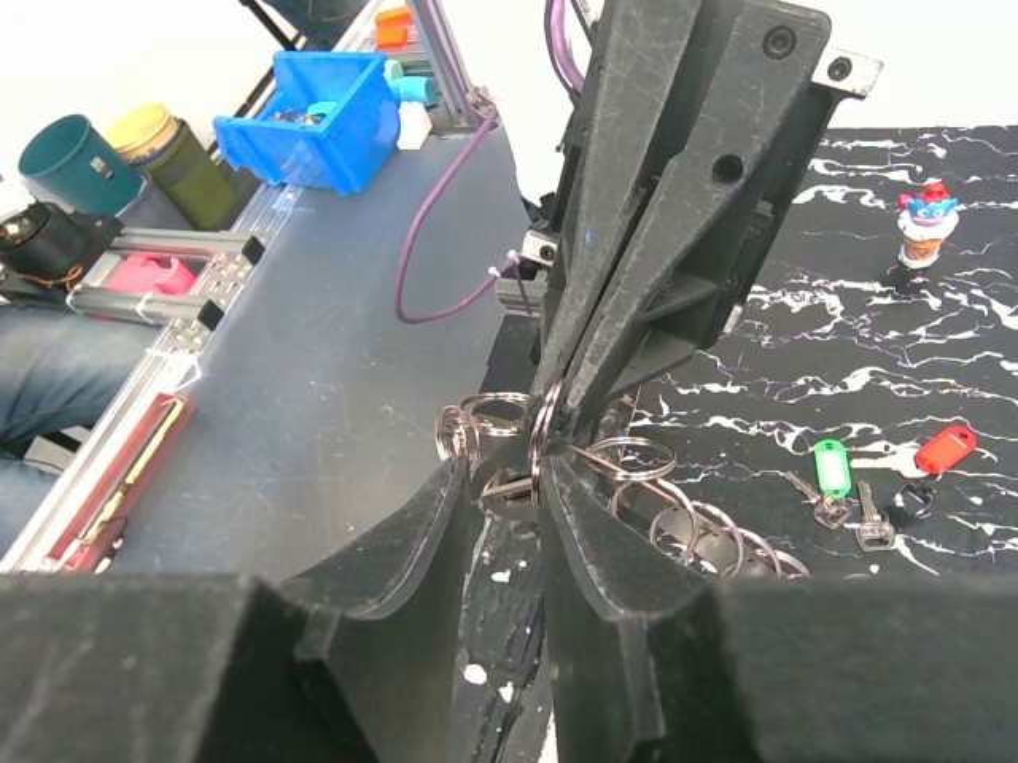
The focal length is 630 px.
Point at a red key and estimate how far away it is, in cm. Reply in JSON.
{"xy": [956, 441], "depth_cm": 46.4}
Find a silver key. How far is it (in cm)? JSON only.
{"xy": [875, 536], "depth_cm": 44.8}
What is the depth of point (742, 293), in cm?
19.8
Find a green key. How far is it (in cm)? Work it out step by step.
Location: (832, 457)
Edge pixels: (829, 439), (836, 496)
Apparent size = √((836 - 829)² + (496 - 439)²) = 57 px
Physical size ≈ 4.7 cm
Distance from the camera = focal length · physical size / apparent size = 630 · 4.7 / 57 = 51.9 cm
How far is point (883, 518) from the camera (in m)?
0.45
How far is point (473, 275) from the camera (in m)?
0.70
